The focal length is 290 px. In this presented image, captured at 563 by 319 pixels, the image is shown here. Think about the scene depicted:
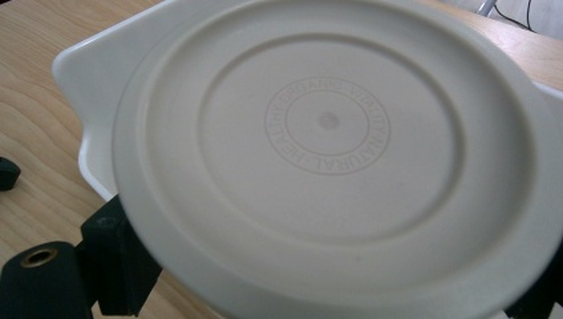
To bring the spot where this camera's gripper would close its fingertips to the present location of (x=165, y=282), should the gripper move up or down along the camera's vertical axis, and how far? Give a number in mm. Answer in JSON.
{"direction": "down", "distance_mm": 58}

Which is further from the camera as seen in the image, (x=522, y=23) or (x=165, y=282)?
(x=522, y=23)

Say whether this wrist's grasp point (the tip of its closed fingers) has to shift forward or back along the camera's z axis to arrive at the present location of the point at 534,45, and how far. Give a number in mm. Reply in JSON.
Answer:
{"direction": "forward", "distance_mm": 188}

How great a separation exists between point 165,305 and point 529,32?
429 millimetres

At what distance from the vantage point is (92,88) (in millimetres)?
136

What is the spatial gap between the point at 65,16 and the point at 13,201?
0.214m

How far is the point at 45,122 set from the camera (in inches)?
8.52

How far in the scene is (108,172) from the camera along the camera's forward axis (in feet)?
0.504

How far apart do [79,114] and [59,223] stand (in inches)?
3.17

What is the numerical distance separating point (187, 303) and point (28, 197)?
0.127m

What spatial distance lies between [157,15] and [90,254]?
12.9cm

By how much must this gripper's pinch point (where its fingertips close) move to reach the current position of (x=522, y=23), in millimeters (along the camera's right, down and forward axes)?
(1227, -707, 1349)

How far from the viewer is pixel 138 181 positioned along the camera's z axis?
6.5 cm

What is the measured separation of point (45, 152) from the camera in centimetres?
20.2

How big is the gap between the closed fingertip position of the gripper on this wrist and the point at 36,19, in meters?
0.346

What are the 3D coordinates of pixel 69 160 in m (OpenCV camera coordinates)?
(-0.146, 0.000, 0.199)

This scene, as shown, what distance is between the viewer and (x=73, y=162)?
0.648ft

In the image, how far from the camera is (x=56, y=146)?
20.5 centimetres

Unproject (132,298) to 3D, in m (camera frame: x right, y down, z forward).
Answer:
(-0.035, 0.032, 0.067)

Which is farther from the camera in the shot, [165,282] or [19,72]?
[19,72]

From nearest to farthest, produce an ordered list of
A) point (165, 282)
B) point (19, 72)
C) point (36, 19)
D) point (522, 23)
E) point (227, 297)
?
point (227, 297), point (165, 282), point (19, 72), point (36, 19), point (522, 23)

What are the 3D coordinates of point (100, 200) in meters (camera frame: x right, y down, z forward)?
(-0.115, 0.025, 0.183)

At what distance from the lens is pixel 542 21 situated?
143.1 centimetres

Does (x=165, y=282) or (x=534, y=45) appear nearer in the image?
(x=165, y=282)

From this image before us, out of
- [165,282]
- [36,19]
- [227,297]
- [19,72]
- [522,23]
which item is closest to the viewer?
[227,297]

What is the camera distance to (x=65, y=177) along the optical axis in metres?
0.191

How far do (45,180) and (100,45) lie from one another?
4.52 inches
